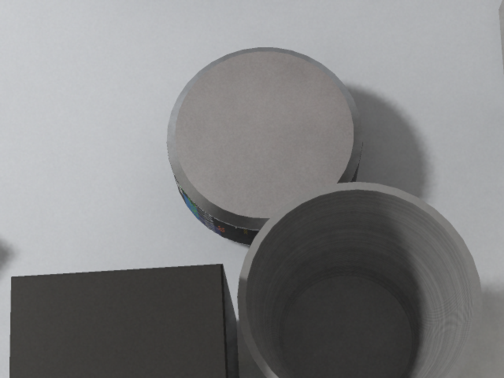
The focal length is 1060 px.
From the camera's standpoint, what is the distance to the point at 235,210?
17.47 inches

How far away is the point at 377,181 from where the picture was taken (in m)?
0.483

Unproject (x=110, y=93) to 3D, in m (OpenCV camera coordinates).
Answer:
(-0.067, -0.045, 0.501)

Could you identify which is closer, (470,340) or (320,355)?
(470,340)

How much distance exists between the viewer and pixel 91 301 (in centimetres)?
36.8

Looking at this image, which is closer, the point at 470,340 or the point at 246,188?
the point at 470,340

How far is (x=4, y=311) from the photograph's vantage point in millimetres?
469

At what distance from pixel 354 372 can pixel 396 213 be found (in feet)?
0.284

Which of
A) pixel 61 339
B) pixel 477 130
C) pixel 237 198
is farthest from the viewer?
pixel 477 130

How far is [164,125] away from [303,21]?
0.085 m

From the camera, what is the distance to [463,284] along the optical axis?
38.8cm

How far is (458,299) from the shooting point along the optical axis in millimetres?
394

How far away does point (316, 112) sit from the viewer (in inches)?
17.98

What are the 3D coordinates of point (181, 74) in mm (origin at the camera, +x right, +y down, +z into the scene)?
(-34, -55, 503)

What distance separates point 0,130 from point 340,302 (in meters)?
0.179

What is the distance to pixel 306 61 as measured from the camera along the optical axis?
464mm

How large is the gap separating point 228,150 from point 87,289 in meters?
0.109
